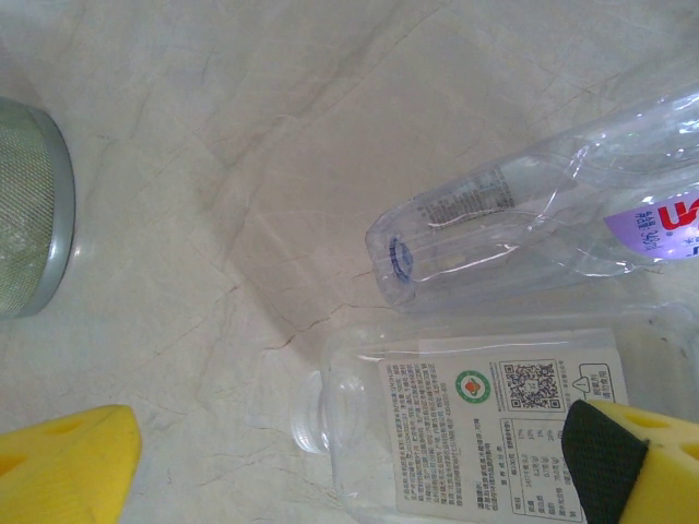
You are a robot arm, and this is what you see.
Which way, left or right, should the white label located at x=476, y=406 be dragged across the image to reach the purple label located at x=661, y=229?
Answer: Right
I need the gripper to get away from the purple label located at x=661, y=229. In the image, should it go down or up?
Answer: Down
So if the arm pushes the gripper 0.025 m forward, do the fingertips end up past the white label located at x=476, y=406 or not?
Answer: No
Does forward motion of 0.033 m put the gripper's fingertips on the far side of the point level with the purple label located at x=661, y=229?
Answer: No
